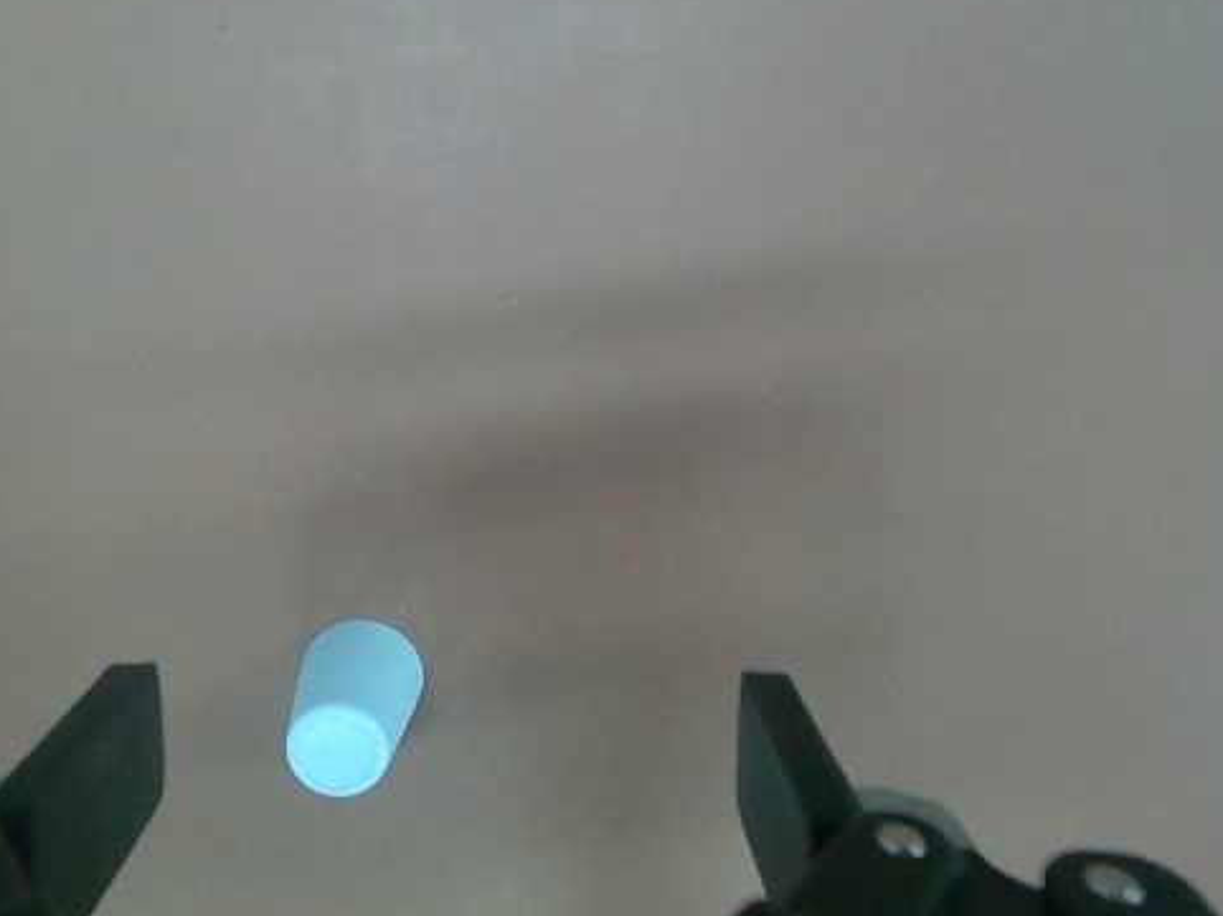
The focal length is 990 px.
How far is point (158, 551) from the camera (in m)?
0.60
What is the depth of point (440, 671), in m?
0.61
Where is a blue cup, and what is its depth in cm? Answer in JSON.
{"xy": [361, 673], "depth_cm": 56.4}
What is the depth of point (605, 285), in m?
0.57
